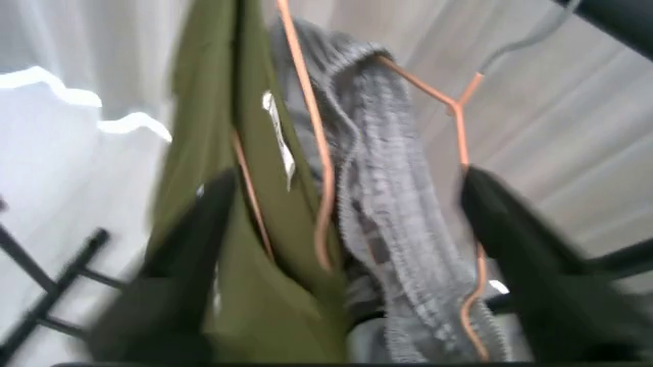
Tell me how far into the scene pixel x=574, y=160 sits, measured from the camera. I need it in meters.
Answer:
0.857 m, roughly.
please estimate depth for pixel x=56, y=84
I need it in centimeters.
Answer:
Pixel x=56, y=84 sits about 124.3 cm away.
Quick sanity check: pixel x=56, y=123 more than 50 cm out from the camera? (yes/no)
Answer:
yes
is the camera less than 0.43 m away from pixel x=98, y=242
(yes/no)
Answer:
no
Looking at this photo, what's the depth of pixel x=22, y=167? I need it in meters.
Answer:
Maybe 1.051 m.
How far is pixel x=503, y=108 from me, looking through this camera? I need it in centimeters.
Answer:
81.6 cm, roughly.
